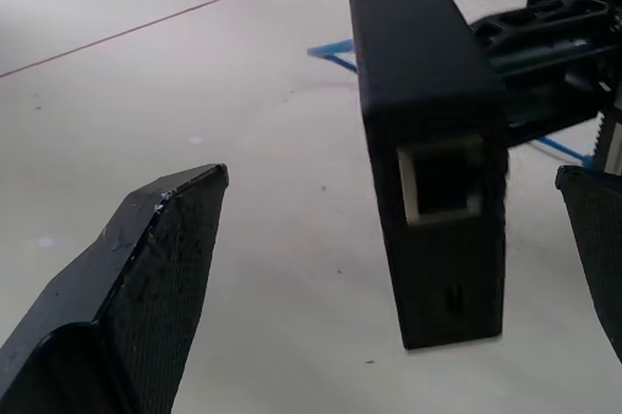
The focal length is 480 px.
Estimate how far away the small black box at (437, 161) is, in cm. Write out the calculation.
True span ≈ 2.6 cm
Edges: (373, 171), (507, 152)
Span in pixels = √((507 - 373)² + (171 - 152)²) = 135 px
Distance from the camera = focal length · true span / span in pixels = 480 · 2.6 / 135 = 9.2 cm
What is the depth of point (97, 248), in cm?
6.6
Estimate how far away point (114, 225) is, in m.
0.070
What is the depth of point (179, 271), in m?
0.075
